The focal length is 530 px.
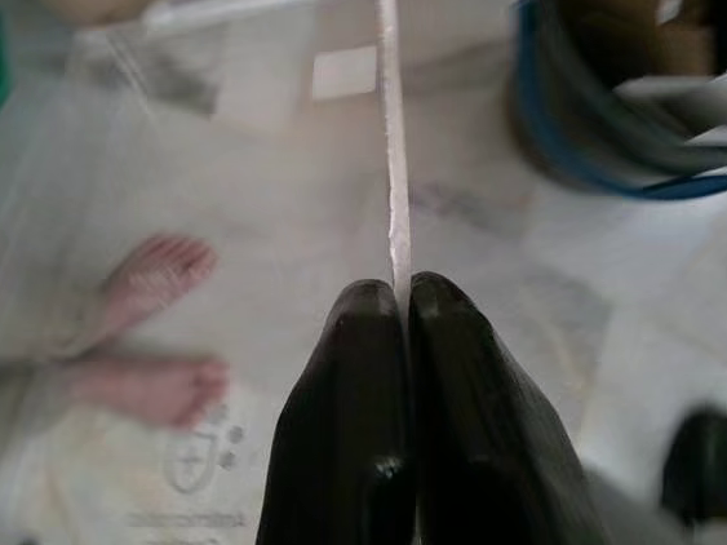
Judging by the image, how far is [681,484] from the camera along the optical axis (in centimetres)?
61.8

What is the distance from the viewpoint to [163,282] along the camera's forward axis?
0.682 m

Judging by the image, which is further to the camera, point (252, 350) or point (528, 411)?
point (252, 350)

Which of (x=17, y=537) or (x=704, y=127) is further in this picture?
(x=17, y=537)

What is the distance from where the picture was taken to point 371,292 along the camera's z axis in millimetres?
83

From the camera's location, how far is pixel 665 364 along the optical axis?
632mm

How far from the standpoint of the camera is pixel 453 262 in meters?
0.662

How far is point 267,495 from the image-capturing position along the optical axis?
6.2cm

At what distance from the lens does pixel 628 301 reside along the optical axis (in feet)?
2.101

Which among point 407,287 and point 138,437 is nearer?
point 407,287

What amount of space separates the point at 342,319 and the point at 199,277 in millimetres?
647

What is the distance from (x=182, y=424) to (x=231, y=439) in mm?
66

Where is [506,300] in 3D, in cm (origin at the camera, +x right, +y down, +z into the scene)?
(17.7, 3.3, 65.1)

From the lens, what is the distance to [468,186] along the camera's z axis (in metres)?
0.671

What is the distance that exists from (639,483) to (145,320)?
0.647 meters

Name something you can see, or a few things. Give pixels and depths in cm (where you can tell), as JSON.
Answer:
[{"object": "bin", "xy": [612, 118], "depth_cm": 39.0}, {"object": "clear plastic bag", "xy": [239, 142]}]

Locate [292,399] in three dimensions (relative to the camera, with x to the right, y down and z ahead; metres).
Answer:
(-0.009, 0.016, 0.068)

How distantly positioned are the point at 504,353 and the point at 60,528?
821 millimetres
